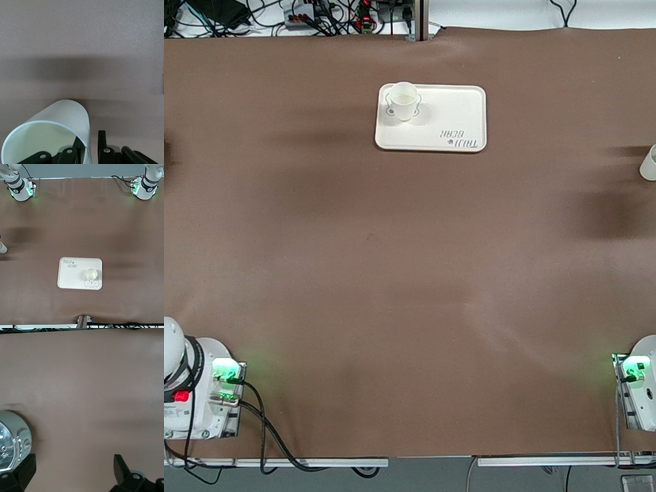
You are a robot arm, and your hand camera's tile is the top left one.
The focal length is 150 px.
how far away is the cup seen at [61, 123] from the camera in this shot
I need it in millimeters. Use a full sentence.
From where the picture was taken, the cup seen at [61, 123] is about 122 mm away.
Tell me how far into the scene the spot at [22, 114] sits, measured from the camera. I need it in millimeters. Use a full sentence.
The spot at [22, 114] lies at roughly 208 mm from the camera.
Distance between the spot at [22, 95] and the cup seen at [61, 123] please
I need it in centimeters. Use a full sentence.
Measured point to point, the spot at [22, 95] and the cup seen at [61, 123] are 10.1 cm apart.
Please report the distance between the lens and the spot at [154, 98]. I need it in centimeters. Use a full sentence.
The distance from the camera to the spot at [154, 98] is 18.2 cm.
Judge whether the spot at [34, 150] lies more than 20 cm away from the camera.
No.
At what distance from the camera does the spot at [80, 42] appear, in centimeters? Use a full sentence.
Relative to the camera, the spot at [80, 42] sits at a depth of 17.9 cm.
